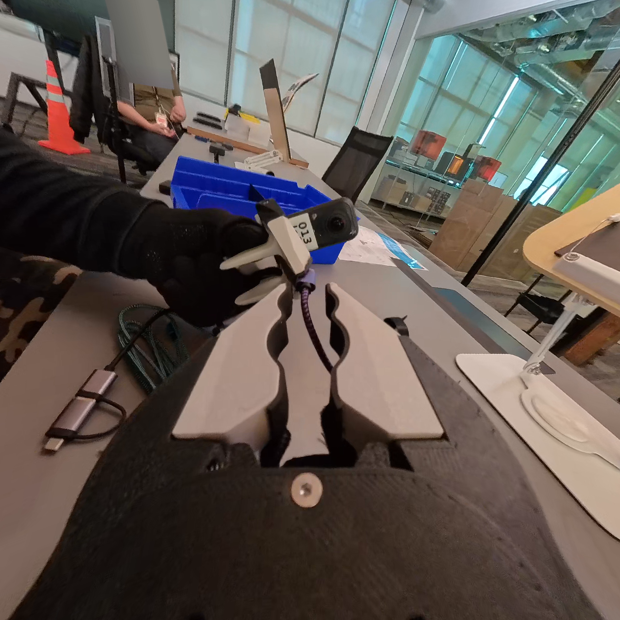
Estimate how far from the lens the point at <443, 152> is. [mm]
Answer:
approx. 4922 mm
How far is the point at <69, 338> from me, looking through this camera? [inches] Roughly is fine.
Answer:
approx. 9 in
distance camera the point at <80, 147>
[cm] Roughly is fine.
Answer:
approx. 272 cm
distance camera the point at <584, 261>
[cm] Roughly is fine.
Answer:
approx. 28 cm
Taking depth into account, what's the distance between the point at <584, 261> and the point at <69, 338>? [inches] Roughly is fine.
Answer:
approx. 20 in
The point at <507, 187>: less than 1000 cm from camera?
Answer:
yes
